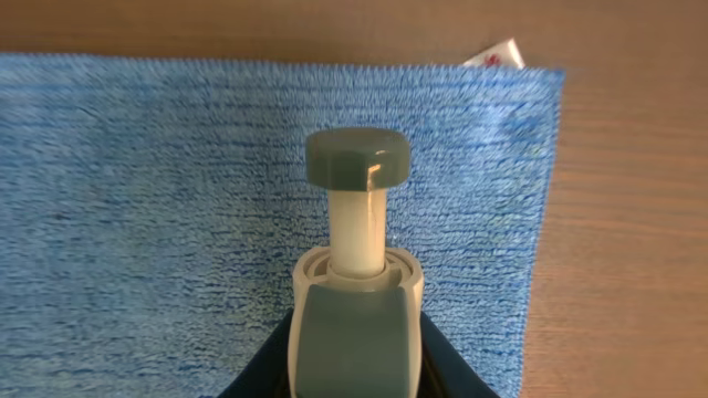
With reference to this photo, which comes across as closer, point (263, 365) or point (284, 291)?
point (263, 365)

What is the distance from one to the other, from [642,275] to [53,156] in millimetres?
256

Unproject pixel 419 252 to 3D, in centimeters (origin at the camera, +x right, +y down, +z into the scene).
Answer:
(3.1, 2.2, 15.1)

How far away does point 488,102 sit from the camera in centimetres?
13.8

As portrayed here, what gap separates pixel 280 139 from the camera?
14.5cm

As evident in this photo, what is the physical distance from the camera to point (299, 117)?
0.143 m

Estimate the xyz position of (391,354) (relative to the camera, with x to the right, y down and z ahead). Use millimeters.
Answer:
(8, 29, 67)

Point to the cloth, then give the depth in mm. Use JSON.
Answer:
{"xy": [134, 199], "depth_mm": 146}

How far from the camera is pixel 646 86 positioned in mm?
149

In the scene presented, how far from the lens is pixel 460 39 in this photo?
144mm

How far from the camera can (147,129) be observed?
14.3 cm

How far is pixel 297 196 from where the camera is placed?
0.482 feet

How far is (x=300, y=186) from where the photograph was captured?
0.481 ft

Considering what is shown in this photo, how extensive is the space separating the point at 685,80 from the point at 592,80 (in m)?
0.039

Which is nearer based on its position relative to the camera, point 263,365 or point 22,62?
point 263,365

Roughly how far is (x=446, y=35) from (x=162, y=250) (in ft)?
0.479

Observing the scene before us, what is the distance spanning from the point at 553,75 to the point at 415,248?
85 millimetres
